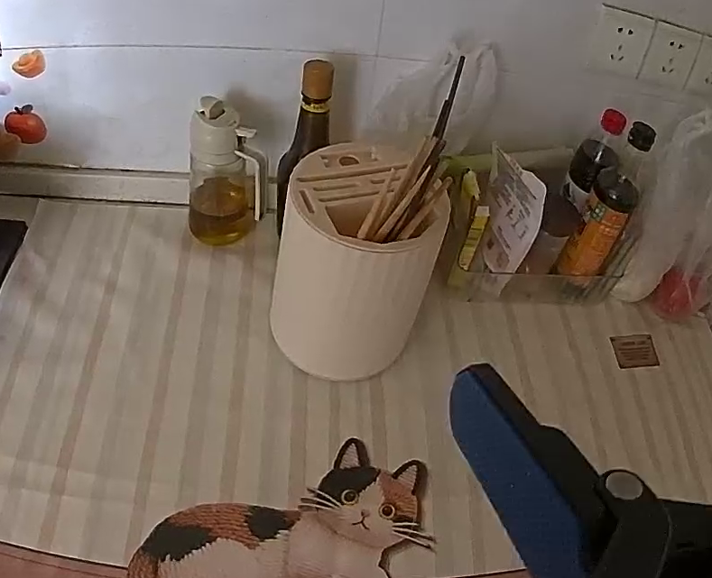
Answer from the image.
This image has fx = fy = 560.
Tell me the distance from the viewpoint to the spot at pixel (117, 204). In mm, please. Seen from the camera, the spot at pixel (117, 204) lies at a depth of 675 mm.
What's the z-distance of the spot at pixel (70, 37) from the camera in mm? Measured from the camera, the spot at pixel (70, 37) is 506 mm away.
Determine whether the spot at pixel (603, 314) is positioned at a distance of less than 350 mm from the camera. no
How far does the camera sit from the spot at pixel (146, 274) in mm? The distance between the lens and the spot at pixel (146, 274) is 613 mm.
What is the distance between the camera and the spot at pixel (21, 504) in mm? The distance from the camera to the spot at pixel (21, 504) comes out to 414 mm.
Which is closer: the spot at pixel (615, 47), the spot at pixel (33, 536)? Measured from the camera, the closer of the spot at pixel (615, 47) and the spot at pixel (33, 536) is the spot at pixel (33, 536).
